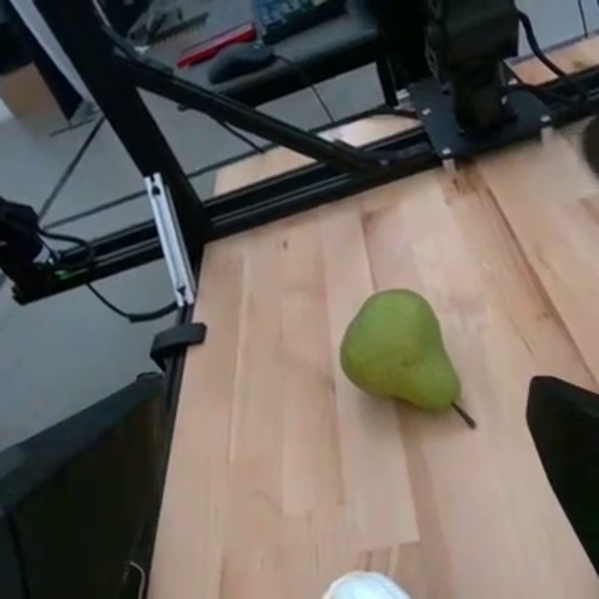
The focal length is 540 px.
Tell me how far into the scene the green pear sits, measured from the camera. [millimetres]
About 374 mm from the camera.
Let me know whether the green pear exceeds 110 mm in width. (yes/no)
No.
